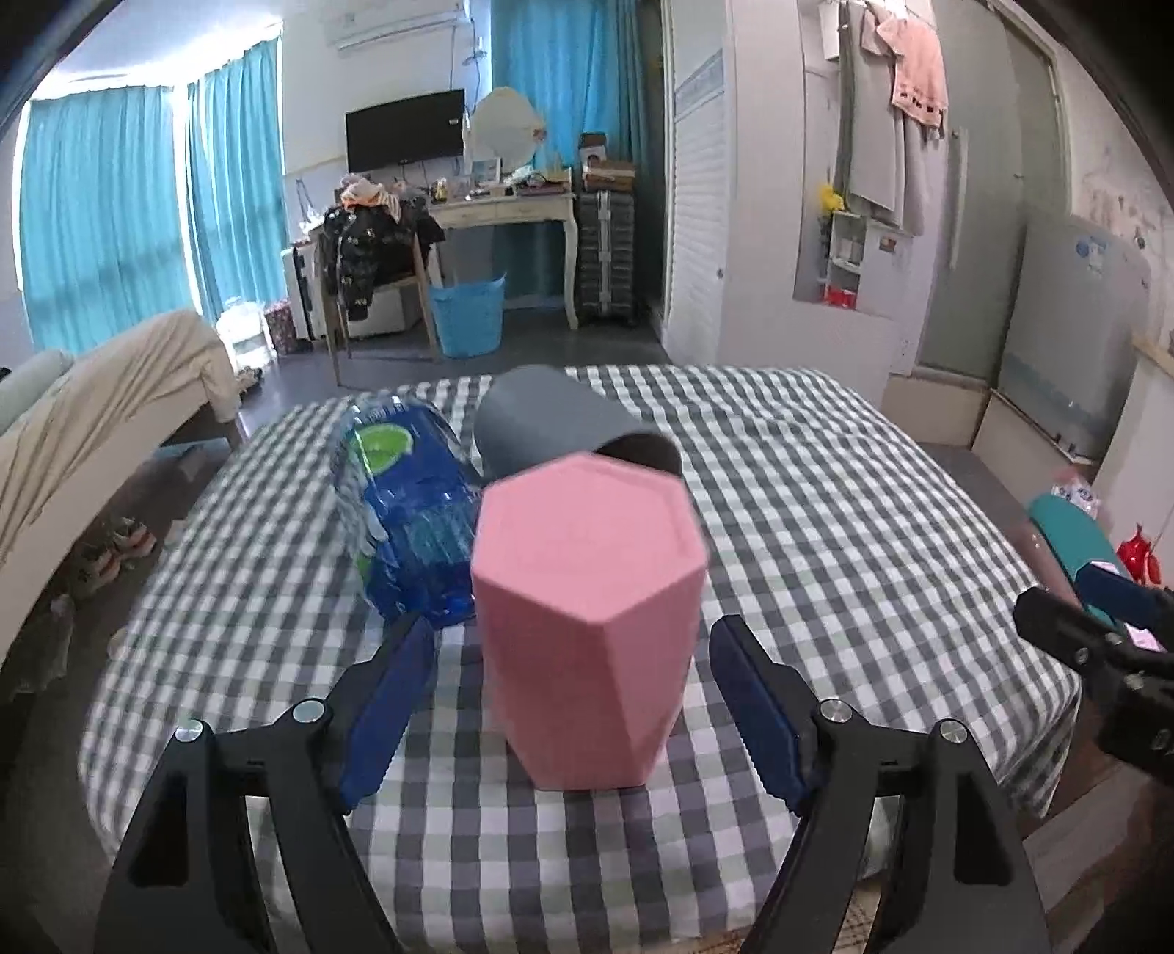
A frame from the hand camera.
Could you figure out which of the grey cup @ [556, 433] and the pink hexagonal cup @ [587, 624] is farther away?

The grey cup

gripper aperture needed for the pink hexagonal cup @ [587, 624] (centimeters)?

Approximately 4.7 centimeters

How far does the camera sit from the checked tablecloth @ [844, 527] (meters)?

Approximately 0.229 meters

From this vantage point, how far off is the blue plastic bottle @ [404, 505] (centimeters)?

Approximately 15.2 centimeters

